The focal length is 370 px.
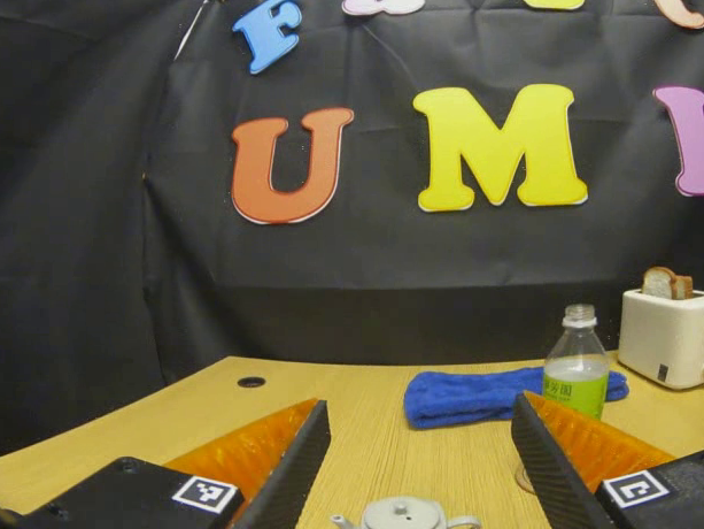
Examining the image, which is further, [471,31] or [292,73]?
[292,73]

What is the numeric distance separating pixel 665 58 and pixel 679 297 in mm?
654

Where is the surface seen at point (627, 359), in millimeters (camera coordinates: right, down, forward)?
(465, 196, 483)

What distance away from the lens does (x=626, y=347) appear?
489 millimetres

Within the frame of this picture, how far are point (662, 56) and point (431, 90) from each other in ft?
1.924

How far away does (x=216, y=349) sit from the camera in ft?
2.775

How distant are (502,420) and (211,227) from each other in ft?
2.468

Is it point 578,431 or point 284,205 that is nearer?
point 578,431

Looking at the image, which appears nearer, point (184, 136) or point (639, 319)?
point (639, 319)

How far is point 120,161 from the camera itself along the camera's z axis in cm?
78.3

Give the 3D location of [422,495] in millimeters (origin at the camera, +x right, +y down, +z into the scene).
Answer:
(55, 254, 285)

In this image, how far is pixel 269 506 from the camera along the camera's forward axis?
77 mm

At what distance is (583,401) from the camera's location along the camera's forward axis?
229mm

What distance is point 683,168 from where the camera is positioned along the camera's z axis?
48.1 cm

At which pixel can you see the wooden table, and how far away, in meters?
(371, 451), 0.384 meters

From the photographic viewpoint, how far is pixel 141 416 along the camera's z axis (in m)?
0.447

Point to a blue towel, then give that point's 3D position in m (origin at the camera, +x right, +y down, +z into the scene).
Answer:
(486, 397), at (0.174, 0.207, 0.442)

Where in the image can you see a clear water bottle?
[577,370]

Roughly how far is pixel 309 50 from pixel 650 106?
0.838m

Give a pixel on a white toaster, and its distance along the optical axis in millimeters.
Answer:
[675,336], 352 millimeters

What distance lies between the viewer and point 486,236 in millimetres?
649
